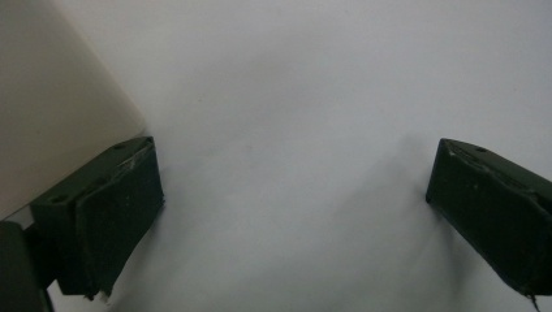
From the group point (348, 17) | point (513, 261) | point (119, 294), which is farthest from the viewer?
point (348, 17)

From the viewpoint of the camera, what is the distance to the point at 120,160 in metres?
0.07

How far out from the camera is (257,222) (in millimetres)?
93

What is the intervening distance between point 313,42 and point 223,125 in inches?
2.23

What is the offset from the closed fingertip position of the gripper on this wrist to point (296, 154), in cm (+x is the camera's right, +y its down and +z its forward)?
(-0.2, -0.8, -1.0)

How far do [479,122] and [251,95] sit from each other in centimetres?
9.1

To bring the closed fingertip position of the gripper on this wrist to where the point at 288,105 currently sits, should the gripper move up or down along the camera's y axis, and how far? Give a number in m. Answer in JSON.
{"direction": "up", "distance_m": 0.027}

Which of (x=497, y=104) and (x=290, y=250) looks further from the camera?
(x=497, y=104)

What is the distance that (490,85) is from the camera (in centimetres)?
11.9

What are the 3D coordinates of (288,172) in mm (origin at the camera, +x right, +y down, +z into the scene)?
(4, 6, 101)

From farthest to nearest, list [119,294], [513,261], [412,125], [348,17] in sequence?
[348,17], [412,125], [119,294], [513,261]

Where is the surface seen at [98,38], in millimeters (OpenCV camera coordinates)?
(-79, -52, 124)

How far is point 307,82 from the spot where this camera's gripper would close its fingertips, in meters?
0.04

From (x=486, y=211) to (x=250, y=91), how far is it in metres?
0.09

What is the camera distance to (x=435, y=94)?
11.6cm

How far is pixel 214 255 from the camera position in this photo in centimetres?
9.0

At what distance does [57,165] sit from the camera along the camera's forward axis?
8.9 centimetres

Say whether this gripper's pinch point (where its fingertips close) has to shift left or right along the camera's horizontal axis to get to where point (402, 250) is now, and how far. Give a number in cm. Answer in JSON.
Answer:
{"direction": "right", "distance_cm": 3.2}

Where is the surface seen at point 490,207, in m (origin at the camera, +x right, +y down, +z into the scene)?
(0.052, 0.012, 0.068)

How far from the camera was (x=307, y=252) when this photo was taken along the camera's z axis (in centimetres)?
9.0

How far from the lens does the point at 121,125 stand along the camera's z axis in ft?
0.29

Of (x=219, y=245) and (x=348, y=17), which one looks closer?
(x=219, y=245)

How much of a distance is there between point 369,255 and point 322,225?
0.02 metres

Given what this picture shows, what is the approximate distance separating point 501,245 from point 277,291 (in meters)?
0.06

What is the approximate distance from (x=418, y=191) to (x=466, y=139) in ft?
0.10

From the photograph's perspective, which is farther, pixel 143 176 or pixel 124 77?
pixel 124 77

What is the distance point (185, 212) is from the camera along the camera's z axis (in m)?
0.09
